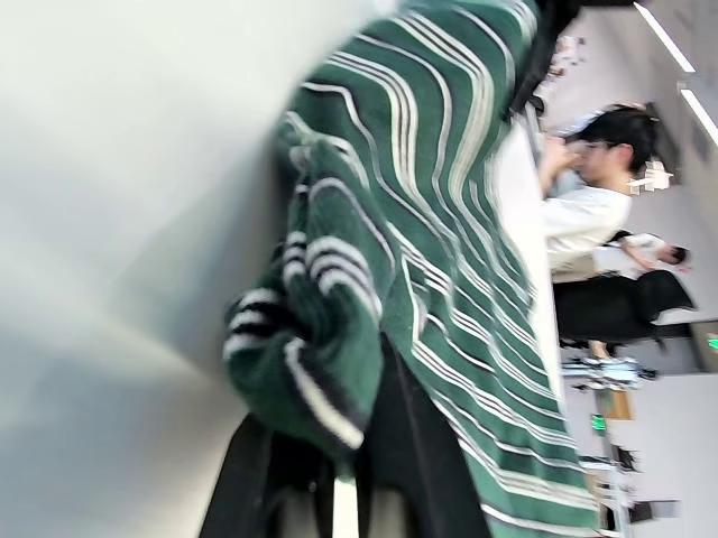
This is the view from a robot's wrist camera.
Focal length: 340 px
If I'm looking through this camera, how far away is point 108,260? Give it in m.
0.087 m

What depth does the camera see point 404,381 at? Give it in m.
0.066 m

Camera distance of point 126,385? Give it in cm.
8.6 cm

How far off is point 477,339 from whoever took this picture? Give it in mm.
196 mm

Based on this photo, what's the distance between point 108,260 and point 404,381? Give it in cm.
8.0 cm

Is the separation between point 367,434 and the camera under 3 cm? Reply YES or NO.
NO

